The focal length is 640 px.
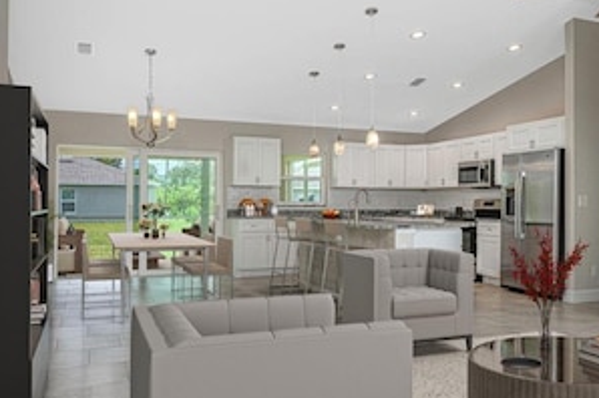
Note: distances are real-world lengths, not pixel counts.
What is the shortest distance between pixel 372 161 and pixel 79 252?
474 centimetres

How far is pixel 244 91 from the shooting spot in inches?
365

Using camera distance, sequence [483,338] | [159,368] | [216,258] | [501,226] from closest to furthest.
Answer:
1. [159,368]
2. [483,338]
3. [216,258]
4. [501,226]

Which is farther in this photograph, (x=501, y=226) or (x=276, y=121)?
(x=276, y=121)

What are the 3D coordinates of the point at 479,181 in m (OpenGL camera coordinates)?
(2.67, 0.25, -9.18)

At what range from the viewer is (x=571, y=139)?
7.09 meters

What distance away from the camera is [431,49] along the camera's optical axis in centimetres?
795

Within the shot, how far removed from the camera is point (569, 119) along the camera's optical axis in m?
7.12

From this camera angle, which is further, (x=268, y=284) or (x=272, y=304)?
(x=268, y=284)

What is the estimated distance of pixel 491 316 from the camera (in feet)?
20.6

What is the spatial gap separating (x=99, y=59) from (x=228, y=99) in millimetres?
2081

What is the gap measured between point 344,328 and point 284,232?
25.8ft

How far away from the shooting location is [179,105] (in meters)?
9.73

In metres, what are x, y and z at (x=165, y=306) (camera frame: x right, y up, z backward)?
(-0.44, -0.37, -2.27)

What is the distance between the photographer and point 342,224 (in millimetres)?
7517

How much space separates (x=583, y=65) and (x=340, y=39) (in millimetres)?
2887

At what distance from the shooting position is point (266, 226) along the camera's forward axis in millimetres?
10047

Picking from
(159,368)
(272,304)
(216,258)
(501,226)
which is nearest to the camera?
(159,368)

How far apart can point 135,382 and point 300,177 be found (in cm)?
869

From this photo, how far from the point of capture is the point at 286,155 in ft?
35.0

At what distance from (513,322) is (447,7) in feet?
11.3

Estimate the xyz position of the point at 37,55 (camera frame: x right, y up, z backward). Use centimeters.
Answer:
(-287, 159, -781)

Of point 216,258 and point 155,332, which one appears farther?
point 216,258
